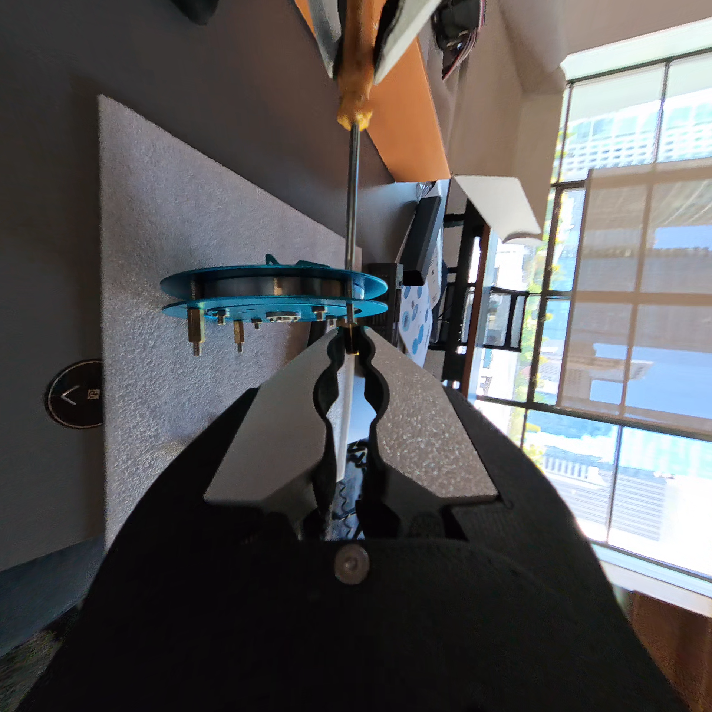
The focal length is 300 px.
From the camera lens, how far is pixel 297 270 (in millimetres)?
112

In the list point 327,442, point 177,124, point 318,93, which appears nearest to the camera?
point 327,442

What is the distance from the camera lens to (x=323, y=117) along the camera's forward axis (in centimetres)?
28.6

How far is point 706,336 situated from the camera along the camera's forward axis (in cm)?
264.4

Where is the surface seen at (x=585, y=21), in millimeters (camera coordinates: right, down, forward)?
(2349, -3422, 3054)

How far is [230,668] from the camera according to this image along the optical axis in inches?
1.57

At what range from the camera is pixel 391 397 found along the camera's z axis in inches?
3.59

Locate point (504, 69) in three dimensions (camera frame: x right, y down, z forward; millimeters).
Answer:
(273, -526, 548)

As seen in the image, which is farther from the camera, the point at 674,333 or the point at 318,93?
the point at 674,333

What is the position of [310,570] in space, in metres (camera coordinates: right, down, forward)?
(-0.007, 0.035, 0.049)

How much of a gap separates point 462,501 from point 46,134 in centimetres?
20.2

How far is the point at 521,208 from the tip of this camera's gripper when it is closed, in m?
0.500

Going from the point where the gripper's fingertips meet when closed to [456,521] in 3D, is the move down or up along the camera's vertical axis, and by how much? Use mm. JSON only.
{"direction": "down", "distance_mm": 46}

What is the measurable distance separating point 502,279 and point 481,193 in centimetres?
341.7

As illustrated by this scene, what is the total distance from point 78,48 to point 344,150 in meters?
0.242

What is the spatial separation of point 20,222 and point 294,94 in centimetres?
22.3

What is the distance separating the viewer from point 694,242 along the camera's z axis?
272.7cm

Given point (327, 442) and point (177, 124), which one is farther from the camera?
point (177, 124)

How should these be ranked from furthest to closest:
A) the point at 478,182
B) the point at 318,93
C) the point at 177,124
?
the point at 478,182
the point at 318,93
the point at 177,124

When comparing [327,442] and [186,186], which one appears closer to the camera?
[327,442]

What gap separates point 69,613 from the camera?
0.149 metres

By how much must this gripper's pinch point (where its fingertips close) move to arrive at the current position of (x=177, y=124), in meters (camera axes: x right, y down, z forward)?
(-0.099, -0.117, 0.015)

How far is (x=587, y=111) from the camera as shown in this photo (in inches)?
128.66

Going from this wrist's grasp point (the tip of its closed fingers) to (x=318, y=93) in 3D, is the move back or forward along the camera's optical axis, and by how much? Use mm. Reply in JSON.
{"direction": "forward", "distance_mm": 122}

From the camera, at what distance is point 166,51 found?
158 mm

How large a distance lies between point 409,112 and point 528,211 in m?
0.294

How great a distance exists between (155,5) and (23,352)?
0.182 m
